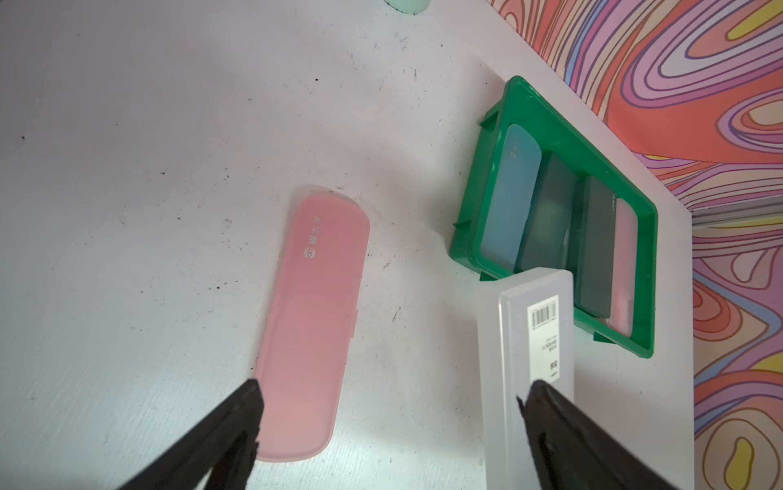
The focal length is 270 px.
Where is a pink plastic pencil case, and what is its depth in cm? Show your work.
Location: (311, 322)
Opposite edges: (267, 321), (350, 338)
Apparent span = √((350 − 267)² + (338 − 321)²) = 85 px
True span ≈ 7.4 cm
Depth = focal length × true span ÷ apparent span = 270 × 7.4 ÷ 85 = 23.5 cm
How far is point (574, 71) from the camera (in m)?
0.527
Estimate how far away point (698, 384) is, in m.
0.612
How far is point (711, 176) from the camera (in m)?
0.618
